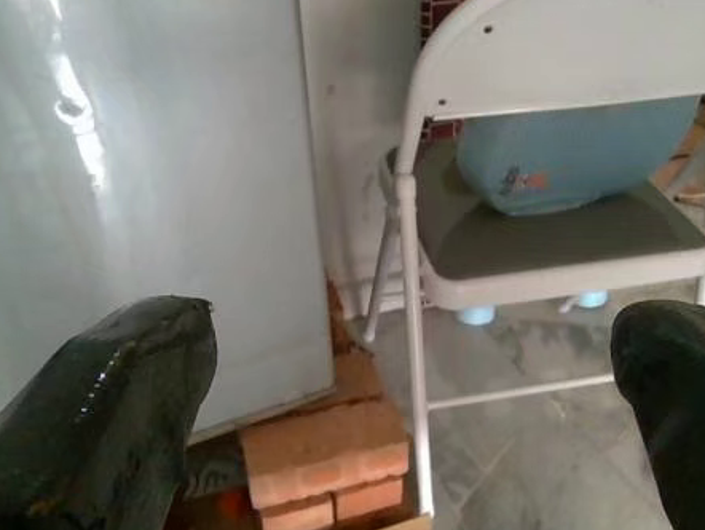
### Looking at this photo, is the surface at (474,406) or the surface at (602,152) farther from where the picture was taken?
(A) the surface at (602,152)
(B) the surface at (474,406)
B

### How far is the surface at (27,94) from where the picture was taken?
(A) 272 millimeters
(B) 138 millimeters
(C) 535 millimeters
C

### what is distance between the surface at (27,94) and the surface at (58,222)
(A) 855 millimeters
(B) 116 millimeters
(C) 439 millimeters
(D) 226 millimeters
B

